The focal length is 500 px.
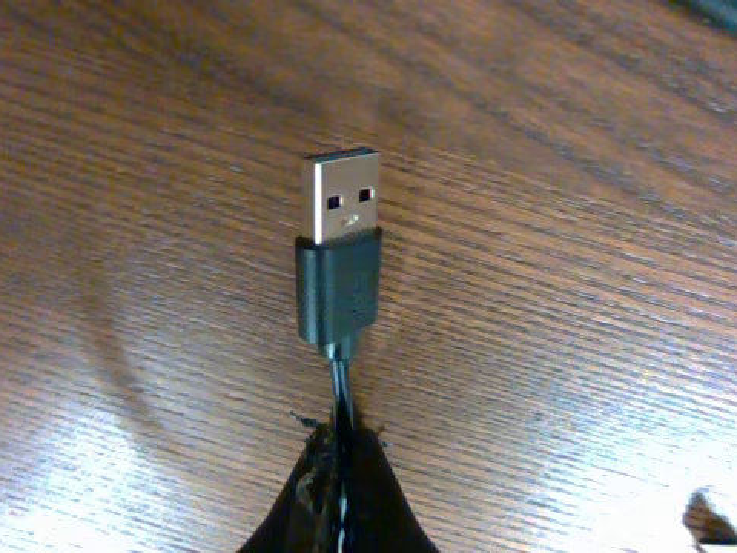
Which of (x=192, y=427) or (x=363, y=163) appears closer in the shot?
(x=363, y=163)

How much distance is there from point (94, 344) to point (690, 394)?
11.7 cm

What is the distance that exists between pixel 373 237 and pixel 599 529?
76mm

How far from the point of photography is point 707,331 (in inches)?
3.66

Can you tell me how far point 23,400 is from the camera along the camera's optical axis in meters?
0.102

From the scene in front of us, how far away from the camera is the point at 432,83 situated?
0.085m

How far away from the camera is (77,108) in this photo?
0.088 metres

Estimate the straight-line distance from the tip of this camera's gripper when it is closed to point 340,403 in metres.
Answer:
0.010

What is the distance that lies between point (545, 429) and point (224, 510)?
6.9cm

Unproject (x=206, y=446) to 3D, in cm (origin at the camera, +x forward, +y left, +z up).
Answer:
(10.3, 3.4, -3.5)

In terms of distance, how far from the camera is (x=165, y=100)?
0.285 ft

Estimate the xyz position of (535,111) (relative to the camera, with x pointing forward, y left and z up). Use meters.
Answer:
(0.086, -0.028, 0.028)

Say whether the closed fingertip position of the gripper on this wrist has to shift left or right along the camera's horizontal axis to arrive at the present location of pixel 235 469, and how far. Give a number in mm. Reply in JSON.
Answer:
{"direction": "left", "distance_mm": 24}

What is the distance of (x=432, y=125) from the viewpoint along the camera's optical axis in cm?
8.7

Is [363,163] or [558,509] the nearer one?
[363,163]

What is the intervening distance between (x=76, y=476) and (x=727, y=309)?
0.135 m

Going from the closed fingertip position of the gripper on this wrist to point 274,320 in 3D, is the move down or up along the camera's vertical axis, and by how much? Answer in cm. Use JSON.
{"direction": "up", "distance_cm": 2.5}

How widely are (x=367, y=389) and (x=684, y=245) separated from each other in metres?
0.063

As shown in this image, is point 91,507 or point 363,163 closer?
point 363,163

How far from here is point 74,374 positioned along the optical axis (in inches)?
3.95

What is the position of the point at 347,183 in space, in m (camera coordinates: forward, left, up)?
(0.080, 0.003, 0.015)

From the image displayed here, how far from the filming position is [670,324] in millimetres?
93

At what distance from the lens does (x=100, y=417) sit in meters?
0.102

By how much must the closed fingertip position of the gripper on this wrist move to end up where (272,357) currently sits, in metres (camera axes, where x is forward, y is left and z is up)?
(0.003, 0.015, 0.018)
